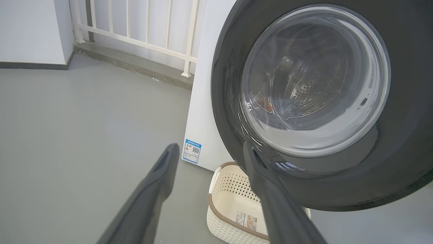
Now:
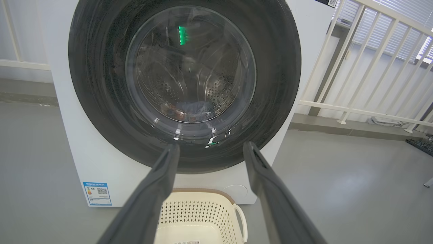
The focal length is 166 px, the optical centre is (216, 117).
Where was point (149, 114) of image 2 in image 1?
[251, 100]
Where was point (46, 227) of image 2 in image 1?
[152, 163]
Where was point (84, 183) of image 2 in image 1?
[186, 140]
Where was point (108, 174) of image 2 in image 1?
[204, 138]
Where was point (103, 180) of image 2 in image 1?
[200, 143]
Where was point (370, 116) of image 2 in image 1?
out of view
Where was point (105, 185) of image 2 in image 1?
[200, 146]
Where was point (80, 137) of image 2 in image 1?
[197, 105]
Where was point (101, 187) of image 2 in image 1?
[196, 147]
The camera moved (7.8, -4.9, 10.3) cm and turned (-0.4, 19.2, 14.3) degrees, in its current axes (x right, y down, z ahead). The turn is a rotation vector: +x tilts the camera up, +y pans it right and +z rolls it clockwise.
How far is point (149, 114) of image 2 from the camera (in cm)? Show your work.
Match in image 1: (251, 100)
Lens distortion: small
Corrected for the turn = (251, 100) rotated by (0.4, -19.2, -14.3) degrees = (190, 98)
Shift in x = 190 - 149 = 41 px
Pixels from centre = 190 - 216 = -26 px
Depth = (focal length * move right - pixels from centre * move ahead) / shift = (166 * 7.8 - (-26) * 10.3) / 41 = (1294.8 - (-267.8)) / 41 = 1562.6 / 41 = 38.1 cm
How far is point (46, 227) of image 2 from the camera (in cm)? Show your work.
Match in image 1: (152, 163)
Lens distortion: too large to triangulate
Depth by eye: about 40.7 cm
